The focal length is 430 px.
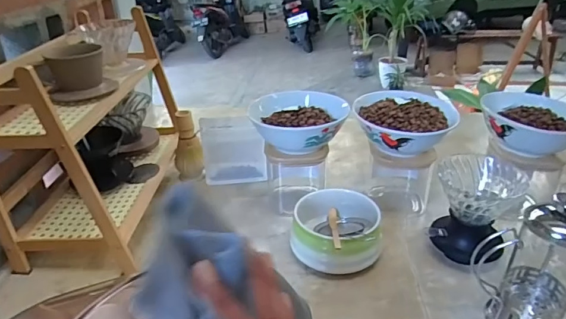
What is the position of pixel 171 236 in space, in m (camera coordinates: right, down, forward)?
(-0.066, 0.046, 0.255)

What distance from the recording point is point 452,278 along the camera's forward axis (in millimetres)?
588

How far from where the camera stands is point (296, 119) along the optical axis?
64.7 centimetres

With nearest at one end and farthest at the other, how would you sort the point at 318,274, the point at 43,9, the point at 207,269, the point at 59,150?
1. the point at 207,269
2. the point at 59,150
3. the point at 318,274
4. the point at 43,9

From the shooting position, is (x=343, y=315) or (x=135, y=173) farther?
(x=135, y=173)

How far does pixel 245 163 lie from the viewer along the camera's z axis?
0.81 m

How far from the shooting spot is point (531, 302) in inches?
20.34

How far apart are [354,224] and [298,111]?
193mm

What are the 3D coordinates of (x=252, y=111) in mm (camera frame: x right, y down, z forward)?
(-49, -76, 686)

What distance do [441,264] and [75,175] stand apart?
499 millimetres

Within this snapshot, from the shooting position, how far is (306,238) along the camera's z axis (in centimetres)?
59.9

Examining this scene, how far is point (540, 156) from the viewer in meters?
0.66

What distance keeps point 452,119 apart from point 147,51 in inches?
21.68

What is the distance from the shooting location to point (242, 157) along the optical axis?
80.2 centimetres

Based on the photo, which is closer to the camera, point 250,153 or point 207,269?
point 207,269

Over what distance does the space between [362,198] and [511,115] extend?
0.26m

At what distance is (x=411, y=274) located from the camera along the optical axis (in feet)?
1.93

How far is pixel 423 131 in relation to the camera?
0.63 metres

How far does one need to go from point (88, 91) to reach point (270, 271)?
472 mm

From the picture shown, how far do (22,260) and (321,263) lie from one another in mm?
412

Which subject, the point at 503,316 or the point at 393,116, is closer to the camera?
the point at 503,316

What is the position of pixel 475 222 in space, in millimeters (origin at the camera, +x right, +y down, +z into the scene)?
(259, 85, 578)

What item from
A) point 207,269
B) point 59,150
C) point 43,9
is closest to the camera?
point 207,269
